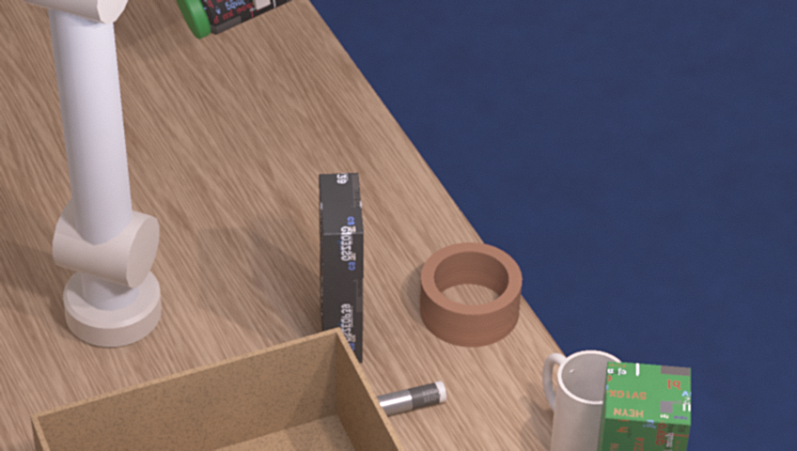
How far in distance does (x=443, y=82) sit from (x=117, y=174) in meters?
1.594

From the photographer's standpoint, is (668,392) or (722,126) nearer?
(668,392)

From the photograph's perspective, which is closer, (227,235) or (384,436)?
(384,436)

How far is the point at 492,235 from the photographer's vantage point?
11.299 ft

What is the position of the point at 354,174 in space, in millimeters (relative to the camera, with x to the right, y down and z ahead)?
(-42, -50, 2201)

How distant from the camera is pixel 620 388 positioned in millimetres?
1996

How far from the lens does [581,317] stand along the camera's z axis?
3.325 meters

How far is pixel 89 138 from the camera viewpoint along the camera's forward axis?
6.904ft

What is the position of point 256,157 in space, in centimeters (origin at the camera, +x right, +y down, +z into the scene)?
(-15.6, -7.4, 248.6)

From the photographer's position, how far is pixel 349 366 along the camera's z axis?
6.975ft

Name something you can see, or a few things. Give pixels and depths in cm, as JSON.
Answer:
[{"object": "box", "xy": [341, 256], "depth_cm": 216.4}]

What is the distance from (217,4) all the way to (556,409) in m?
0.584

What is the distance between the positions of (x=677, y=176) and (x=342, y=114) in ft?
3.683

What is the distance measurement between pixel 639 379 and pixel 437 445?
0.888 ft

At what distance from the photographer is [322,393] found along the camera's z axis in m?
2.189

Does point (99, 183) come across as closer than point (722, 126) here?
Yes

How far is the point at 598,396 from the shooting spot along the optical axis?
7.123 ft

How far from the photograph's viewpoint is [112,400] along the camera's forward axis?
2.080 metres
